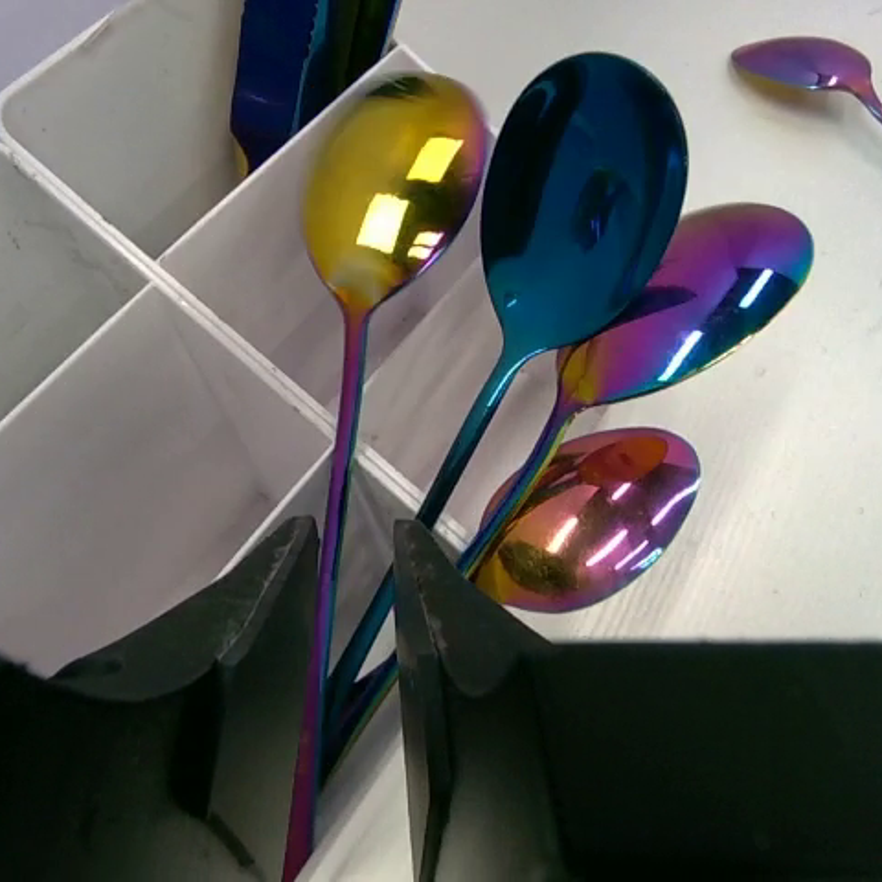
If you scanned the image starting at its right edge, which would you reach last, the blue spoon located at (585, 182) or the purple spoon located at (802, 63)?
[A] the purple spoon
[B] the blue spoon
B
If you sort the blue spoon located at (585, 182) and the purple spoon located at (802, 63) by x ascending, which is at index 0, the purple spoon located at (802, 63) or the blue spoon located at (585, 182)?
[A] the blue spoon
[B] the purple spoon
A
